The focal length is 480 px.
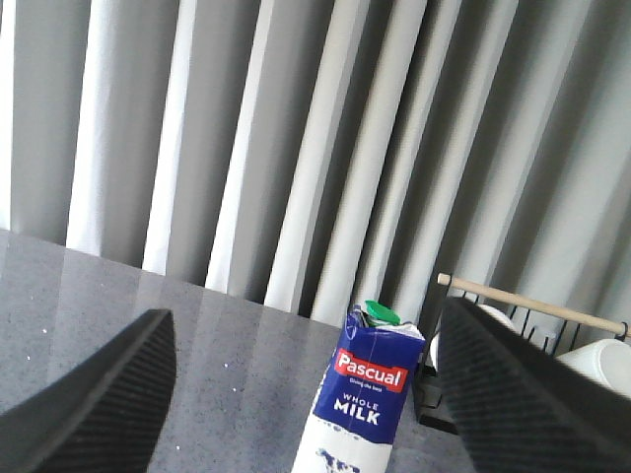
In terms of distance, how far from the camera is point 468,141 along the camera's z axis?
0.706m

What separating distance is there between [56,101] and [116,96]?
0.127 metres

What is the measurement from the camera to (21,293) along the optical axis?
2.237 feet

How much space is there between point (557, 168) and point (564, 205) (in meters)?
0.054

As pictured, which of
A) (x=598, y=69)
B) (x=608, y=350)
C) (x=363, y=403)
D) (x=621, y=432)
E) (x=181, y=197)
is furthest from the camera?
(x=181, y=197)

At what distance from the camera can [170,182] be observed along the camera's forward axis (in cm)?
78.4

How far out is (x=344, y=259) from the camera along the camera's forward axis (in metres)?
0.787

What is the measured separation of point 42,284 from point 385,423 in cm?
56.8

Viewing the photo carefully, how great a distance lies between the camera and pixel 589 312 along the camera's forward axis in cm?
75.7

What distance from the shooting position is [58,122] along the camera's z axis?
2.719ft

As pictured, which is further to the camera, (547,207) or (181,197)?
(181,197)

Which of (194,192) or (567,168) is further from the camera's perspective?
(194,192)

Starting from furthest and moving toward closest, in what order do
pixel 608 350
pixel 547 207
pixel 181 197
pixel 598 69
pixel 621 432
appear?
pixel 181 197
pixel 547 207
pixel 598 69
pixel 608 350
pixel 621 432

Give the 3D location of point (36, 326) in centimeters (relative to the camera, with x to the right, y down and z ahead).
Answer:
(-35.2, 14.1, 61.5)

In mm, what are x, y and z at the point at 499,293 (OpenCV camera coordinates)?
(238, 102, 632)

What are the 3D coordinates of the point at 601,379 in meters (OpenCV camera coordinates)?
(0.318, 0.184, 0.543)

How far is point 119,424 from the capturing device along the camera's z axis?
0.083 meters

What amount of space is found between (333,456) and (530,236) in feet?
1.626

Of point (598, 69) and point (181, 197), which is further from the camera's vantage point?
point (181, 197)

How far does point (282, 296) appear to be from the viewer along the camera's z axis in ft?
2.694

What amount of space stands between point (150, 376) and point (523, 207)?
0.736 metres

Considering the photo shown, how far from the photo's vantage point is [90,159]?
2.594 ft

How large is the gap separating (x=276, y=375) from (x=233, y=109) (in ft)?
1.372
